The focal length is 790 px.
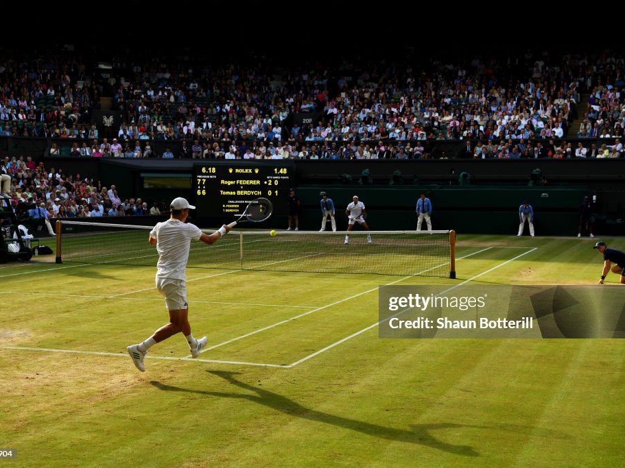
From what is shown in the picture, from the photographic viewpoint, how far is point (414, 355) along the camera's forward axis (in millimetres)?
12161

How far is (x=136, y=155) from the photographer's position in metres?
43.0

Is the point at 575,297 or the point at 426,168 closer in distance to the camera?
the point at 575,297

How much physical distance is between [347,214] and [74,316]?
1921cm

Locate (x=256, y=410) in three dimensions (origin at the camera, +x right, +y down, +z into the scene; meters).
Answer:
(-0.65, 2.07, 9.25)

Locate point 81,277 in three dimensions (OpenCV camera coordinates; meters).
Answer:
(-6.42, 1.20, 21.84)

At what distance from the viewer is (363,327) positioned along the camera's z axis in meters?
14.5

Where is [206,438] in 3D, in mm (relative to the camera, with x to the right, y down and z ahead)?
(-1109, 2133, 8215)

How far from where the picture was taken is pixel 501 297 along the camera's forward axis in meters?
17.9

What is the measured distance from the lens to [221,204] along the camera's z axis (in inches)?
1579

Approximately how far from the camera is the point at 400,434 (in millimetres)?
8378

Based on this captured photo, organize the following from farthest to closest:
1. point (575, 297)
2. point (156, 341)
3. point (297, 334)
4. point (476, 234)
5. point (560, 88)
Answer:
1. point (560, 88)
2. point (476, 234)
3. point (575, 297)
4. point (297, 334)
5. point (156, 341)

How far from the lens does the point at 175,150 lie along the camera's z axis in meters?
44.4

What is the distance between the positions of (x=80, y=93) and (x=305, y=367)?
129 ft

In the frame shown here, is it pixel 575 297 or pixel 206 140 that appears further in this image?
pixel 206 140

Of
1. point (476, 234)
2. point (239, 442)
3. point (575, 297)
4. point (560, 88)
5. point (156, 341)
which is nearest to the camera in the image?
point (239, 442)

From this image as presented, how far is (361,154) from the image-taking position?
41914mm

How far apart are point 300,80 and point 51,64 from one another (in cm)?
1592

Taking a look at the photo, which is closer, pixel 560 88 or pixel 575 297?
pixel 575 297

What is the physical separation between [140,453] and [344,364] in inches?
173

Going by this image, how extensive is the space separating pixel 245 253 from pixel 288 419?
19808 mm

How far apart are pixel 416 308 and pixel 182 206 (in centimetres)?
769

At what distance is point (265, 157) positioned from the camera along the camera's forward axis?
43.8m
